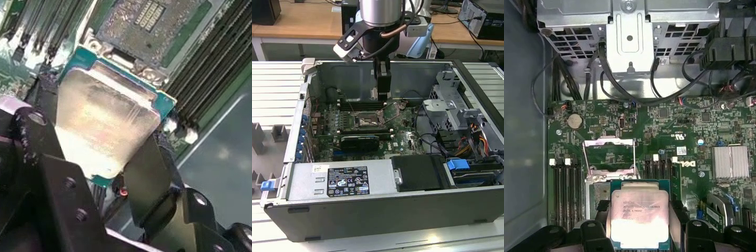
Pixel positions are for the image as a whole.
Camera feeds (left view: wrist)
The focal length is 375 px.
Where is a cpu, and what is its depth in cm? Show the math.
Position in the image: (104, 122)
Endpoints: (57, 93), (141, 145)
Size in the image = √((141 - 57)² + (145 - 93)²) = 99 px
True size ≈ 4.0 cm
Depth = focal length · true size / size in the image = 375 · 4.0 / 99 = 15.2 cm
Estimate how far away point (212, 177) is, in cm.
27.2
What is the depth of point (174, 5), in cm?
24.4
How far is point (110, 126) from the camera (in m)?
0.146
